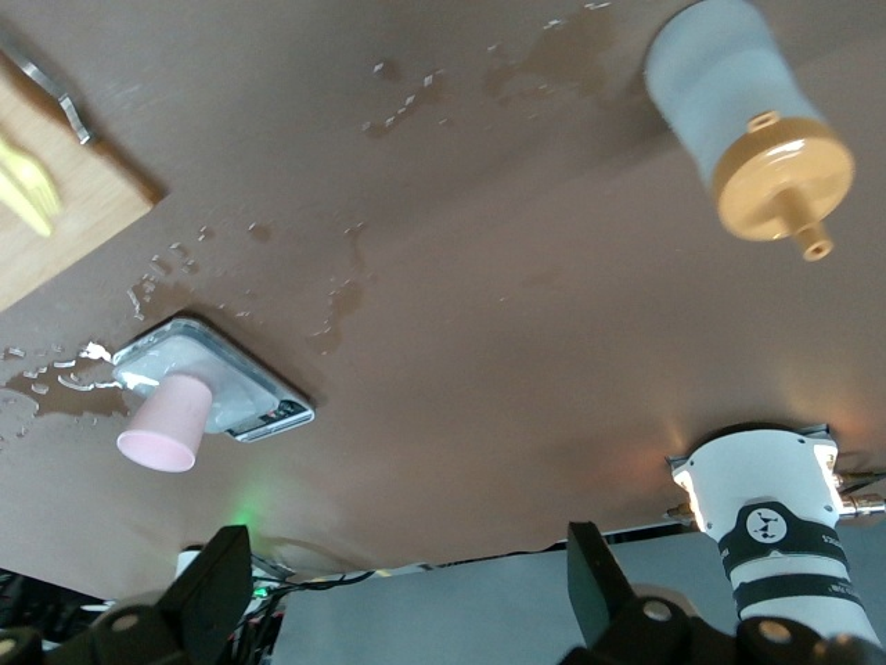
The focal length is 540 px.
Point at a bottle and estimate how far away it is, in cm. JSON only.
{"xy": [731, 99], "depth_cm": 25.9}
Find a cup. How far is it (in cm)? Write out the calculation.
Pixel: (168, 424)
Endpoints: (150, 469), (181, 372)
Size in pixels = √((181 - 150)² + (469 - 372)²) = 102 px
Physical size ≈ 10.4 cm
Depth = focal length · physical size / size in pixels = 540 · 10.4 / 102 = 55.1 cm
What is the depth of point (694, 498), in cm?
65.9
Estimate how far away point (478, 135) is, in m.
0.396
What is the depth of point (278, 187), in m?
0.444
